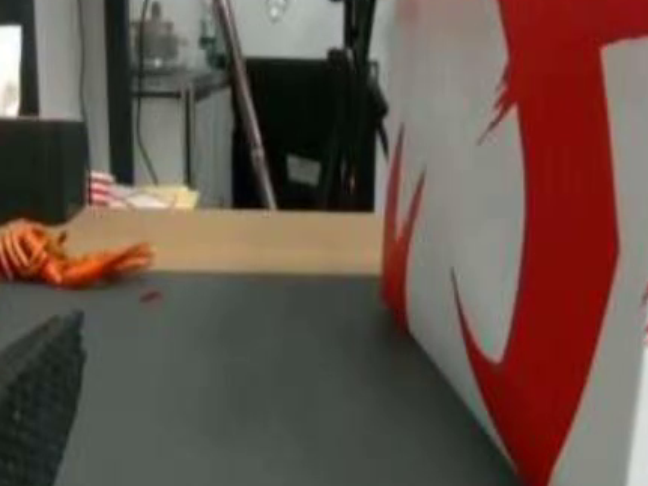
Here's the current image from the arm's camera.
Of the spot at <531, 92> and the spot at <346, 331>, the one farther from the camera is the spot at <346, 331>.
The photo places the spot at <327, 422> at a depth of 341 mm.
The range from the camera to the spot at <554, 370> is 254 mm.
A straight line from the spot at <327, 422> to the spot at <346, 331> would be 117 mm long.
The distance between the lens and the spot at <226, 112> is 2614 mm.
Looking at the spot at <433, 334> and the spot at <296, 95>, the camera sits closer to the spot at <433, 334>.
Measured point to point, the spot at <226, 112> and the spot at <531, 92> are 2403 mm apart.
